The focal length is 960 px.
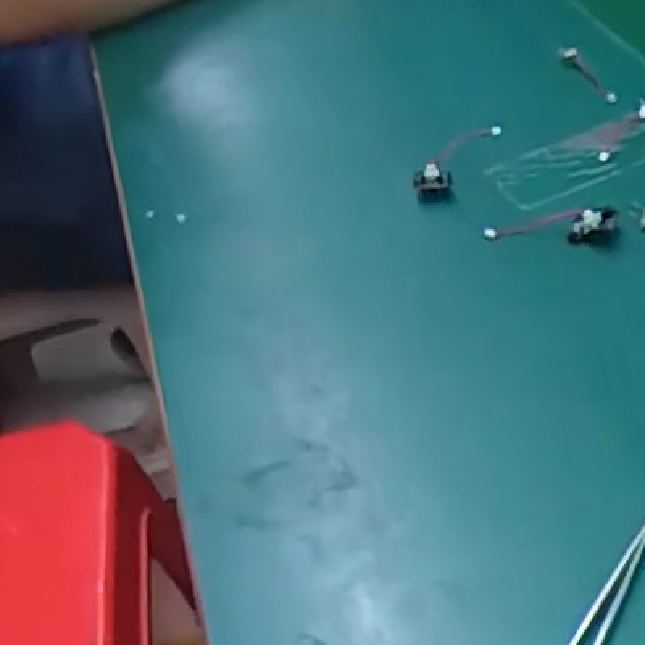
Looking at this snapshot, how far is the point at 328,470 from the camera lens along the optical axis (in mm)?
421

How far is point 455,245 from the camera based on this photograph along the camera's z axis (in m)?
0.526

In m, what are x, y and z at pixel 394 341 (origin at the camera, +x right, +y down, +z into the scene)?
(0.036, 0.009, 0.479)

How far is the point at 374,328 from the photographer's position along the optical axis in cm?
49.3

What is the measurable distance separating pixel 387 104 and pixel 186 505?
1.392 feet

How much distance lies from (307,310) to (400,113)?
26.2cm

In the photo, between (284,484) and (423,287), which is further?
(423,287)

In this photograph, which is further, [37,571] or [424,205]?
[37,571]

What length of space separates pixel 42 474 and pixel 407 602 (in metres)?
0.568

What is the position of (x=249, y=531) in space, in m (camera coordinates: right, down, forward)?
(-0.031, 0.087, 0.402)

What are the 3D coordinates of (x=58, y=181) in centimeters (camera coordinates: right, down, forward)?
(-25.7, -13.8, 93.3)

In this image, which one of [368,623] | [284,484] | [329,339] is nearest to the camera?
[368,623]

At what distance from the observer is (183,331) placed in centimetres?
51.4

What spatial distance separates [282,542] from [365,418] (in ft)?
0.241

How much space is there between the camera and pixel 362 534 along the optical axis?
39.5 cm

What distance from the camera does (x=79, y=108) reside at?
885 mm

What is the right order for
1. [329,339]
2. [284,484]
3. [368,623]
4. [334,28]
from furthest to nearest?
[334,28]
[329,339]
[284,484]
[368,623]

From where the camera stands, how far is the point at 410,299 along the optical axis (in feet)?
1.658

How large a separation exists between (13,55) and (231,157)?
275 millimetres

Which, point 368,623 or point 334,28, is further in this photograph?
point 334,28

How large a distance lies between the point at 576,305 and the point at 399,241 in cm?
12.4

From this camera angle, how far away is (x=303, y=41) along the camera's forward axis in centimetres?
83.4

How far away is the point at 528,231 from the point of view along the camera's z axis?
516 millimetres
